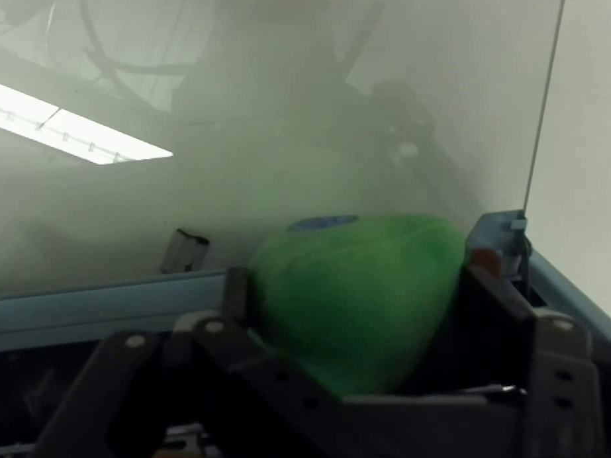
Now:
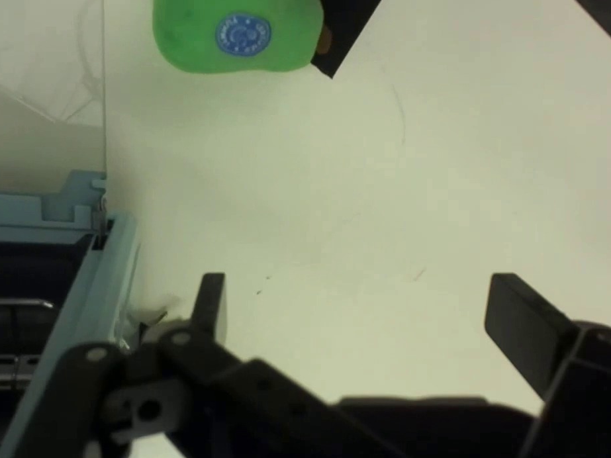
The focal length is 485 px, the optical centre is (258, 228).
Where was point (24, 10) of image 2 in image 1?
[397, 48]
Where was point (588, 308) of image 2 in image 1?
out of view
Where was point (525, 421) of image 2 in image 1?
on the gripper
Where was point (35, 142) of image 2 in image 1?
[389, 192]
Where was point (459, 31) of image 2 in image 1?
out of view
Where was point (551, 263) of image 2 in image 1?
out of view
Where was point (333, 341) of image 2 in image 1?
out of view
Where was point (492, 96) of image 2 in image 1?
out of view
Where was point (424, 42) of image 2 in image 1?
out of view
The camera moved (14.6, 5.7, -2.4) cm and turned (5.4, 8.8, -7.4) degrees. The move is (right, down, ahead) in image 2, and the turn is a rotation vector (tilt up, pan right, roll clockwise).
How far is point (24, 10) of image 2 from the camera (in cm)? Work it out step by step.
In image 1: (397, 48)
Lens distortion: small
With the camera's turn undone = (397, 48) rotated by (-5.4, -8.8, 7.4) degrees = (334, 117)
Disparity in x = 334 − 24 = 310 px
Pixels from centre = 334 − 258 = 76 px
Depth = (focal length × move right − pixels from centre × move ahead) ÷ disparity = (485 × 14.6 − 76 × (-2.4)) ÷ 310 = (7081 − (-182.4)) ÷ 310 = 7263.4 ÷ 310 = 23.4 cm
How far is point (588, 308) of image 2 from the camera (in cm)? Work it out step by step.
In image 1: out of view, so can't triangulate
Depth ≈ 35.5 cm
